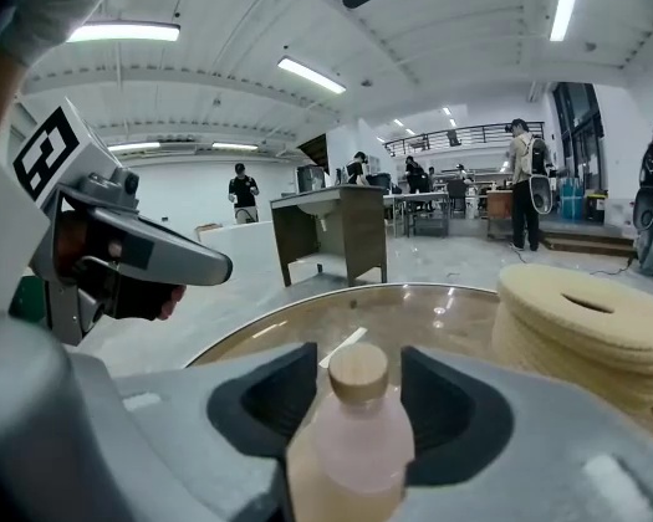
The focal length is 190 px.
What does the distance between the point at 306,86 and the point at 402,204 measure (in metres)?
2.921

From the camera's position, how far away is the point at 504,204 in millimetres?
1974

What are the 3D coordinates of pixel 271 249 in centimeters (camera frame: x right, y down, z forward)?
(-71.5, -15.0, 242.5)

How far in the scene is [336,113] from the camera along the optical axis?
3701mm

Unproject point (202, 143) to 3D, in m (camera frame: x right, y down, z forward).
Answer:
(-3.367, -2.989, 4.043)

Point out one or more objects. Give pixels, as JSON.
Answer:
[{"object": "container", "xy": [348, 445]}]

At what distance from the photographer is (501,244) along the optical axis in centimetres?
199.8

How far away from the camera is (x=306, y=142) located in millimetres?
4993

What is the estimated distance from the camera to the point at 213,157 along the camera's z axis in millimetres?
4548

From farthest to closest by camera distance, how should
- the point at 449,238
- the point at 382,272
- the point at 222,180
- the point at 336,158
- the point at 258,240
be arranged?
the point at 222,180 → the point at 336,158 → the point at 449,238 → the point at 258,240 → the point at 382,272

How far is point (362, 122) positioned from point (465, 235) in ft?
11.860

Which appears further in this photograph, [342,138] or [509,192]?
[342,138]

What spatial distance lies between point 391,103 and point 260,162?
421.8cm

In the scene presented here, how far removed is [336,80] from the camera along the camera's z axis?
2465 mm

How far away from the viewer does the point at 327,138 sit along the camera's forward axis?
14.482ft

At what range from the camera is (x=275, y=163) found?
568.1cm

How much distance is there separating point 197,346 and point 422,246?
2735 mm

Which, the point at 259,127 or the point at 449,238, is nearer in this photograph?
the point at 449,238
